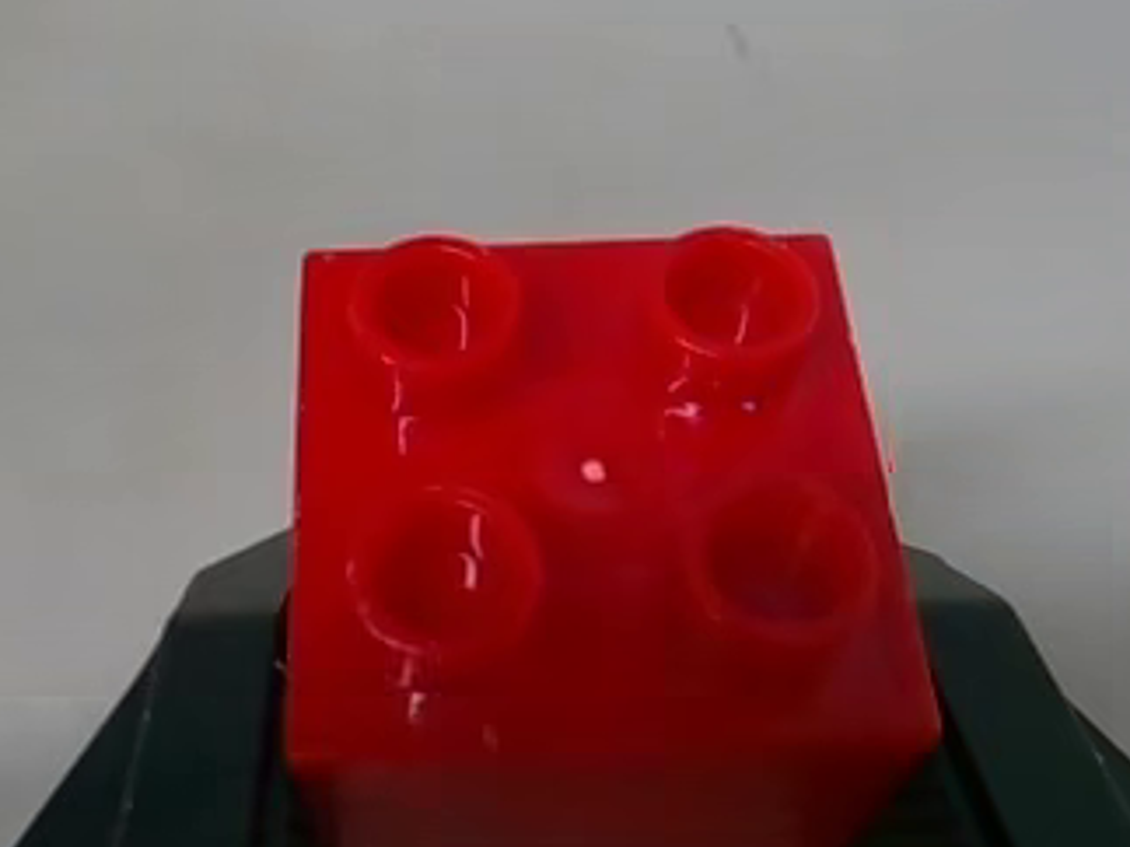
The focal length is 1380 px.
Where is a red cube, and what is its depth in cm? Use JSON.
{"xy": [606, 680], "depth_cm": 6.6}
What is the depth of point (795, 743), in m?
0.065
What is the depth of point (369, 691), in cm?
6.7
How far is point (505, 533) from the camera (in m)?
0.068
